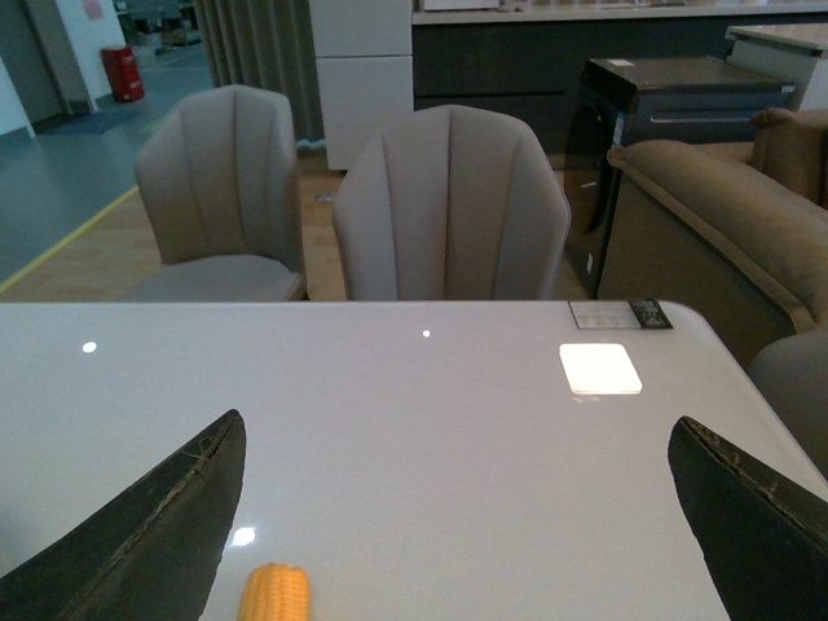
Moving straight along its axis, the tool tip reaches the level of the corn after 14 centimetres.
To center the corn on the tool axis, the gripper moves 11 centimetres left and 28 centimetres down.
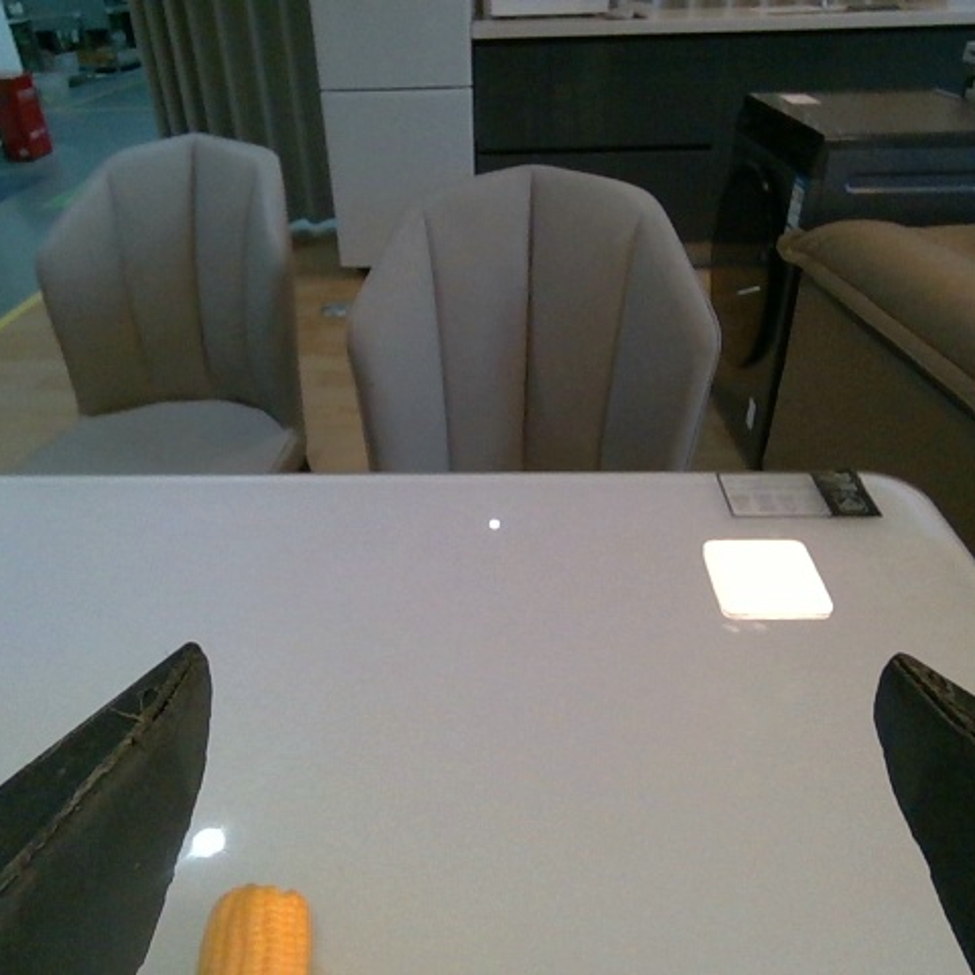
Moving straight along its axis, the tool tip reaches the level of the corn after 14 centimetres.
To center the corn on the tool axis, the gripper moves 11 centimetres left and 28 centimetres down.
